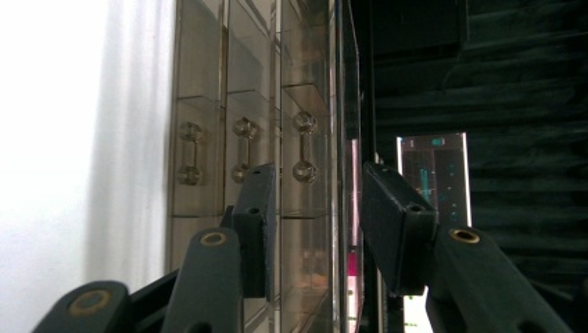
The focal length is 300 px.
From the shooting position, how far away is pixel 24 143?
0.362 ft

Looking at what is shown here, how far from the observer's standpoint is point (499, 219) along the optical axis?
182.0cm

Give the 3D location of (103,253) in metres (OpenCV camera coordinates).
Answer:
(-0.089, 0.041, 0.140)

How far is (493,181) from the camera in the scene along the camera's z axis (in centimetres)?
184.6

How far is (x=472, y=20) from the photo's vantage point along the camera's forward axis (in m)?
1.952

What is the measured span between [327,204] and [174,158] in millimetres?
95

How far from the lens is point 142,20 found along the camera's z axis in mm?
166

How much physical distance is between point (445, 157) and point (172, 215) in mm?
1736

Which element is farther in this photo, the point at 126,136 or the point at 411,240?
the point at 126,136

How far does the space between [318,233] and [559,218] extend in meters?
2.245

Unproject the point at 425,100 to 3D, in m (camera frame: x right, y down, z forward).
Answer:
(0.869, -0.434, 1.984)

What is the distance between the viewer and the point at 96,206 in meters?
0.137

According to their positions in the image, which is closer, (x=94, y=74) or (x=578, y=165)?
(x=94, y=74)

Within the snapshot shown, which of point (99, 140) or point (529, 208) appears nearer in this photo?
point (99, 140)

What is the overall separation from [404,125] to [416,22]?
705mm

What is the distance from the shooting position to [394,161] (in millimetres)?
1863

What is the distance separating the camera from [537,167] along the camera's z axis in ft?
5.892

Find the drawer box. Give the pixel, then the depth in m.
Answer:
[278,104], 0.163 m
